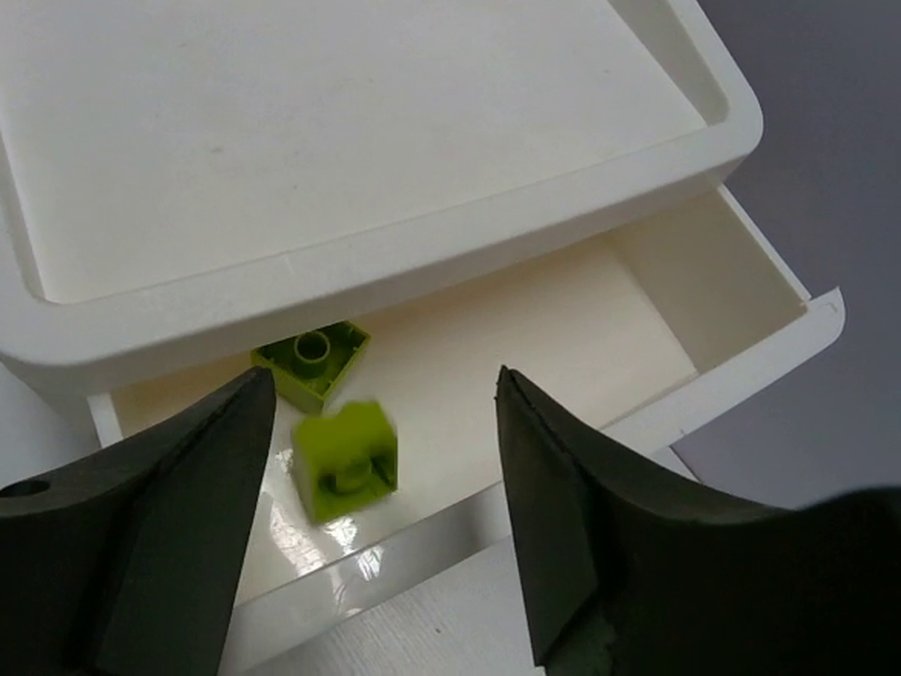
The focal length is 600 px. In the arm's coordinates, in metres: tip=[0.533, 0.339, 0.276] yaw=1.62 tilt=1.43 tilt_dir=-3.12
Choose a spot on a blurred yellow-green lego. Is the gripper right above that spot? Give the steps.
Blurred yellow-green lego: at (346, 463)
Going straight down, the gripper lands at: (350, 462)
Gap right in the image ~ -0.001 m
Gap up in the image ~ 0.000 m
Image right, in the arm's axes = (cos(yaw), sin(yaw)) = (cos(1.62), sin(1.62)) = (-0.049, 0.999)
Image up, in the arm's axes = (-sin(yaw), cos(yaw)) = (-0.999, -0.049)
Move = gap right * image right + gap up * image up = -0.001 * (-0.049, 0.999) + 0.000 * (-0.999, -0.049) = (0.000, -0.001) m
Goal = tip + move = (0.533, 0.339) + (0.000, -0.001) = (0.533, 0.338) m
Distance to move = sqrt(0.000**2 + (-0.001)**2) = 0.001 m
Lined up (within 0.02 m)? 0.001 < 0.02, so yes
